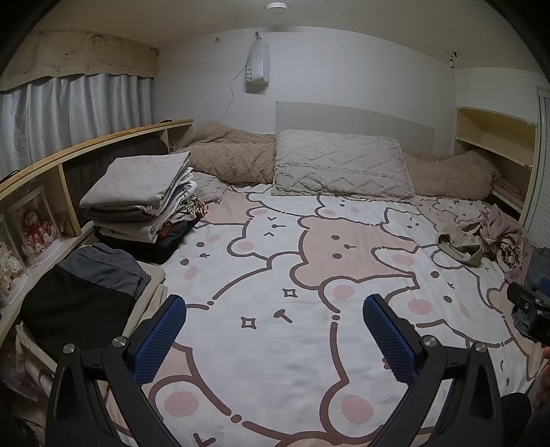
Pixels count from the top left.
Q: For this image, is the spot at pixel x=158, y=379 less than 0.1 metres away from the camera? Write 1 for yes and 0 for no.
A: 0
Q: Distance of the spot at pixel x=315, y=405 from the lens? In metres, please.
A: 0.203 metres
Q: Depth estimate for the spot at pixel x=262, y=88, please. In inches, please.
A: 42.2 inches
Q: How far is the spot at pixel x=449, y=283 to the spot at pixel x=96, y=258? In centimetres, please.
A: 77.5 centimetres
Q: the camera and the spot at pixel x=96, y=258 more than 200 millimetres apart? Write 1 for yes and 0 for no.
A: 1
